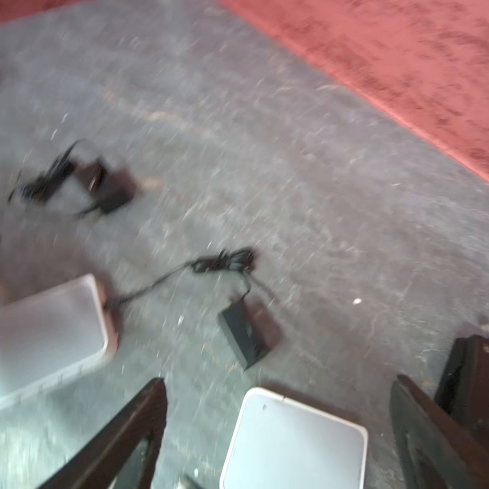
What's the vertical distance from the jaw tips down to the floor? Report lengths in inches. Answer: I'd estimate 6.7 inches.
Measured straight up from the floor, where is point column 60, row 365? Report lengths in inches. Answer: It's 0.8 inches up.
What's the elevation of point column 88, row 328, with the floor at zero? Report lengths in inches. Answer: Its height is 0.8 inches.
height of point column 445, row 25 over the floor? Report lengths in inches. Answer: It's 4.7 inches up.
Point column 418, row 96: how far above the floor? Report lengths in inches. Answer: Its height is 1.3 inches.
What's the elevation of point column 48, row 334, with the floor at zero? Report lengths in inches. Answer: Its height is 0.8 inches.
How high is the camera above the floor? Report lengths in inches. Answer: The camera is at 10.9 inches.
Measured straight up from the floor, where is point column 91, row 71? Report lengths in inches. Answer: Its height is 0.0 inches.
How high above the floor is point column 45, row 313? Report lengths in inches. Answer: It's 0.8 inches up.
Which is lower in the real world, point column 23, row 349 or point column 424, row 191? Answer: It's point column 424, row 191.
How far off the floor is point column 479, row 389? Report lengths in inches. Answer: It's 1.7 inches up.
